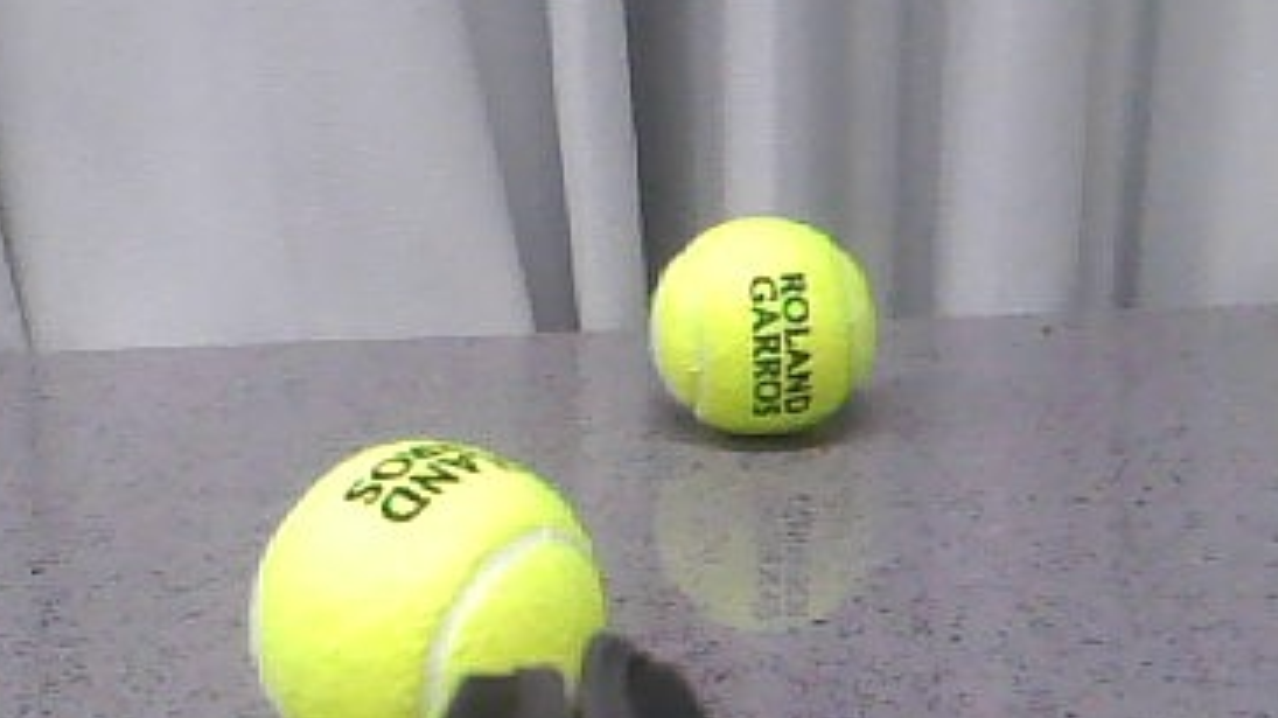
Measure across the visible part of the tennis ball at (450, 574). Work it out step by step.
Real size ≈ 6.8 cm
Edges: (263, 690), (567, 502)
Size in the image = √((567 - 263)² + (690 - 502)²) = 357 px
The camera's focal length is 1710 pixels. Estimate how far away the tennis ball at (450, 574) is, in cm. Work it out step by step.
Distance from the camera = focal length · real size / size in the image = 1710 · 6.8 / 357 = 32.6 cm
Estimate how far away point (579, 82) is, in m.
0.65
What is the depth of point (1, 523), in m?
0.50
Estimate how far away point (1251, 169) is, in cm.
66.0
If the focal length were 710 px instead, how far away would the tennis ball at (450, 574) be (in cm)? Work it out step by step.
Distance from the camera = focal length · real size / size in the image = 710 · 6.8 / 357 = 13.5 cm
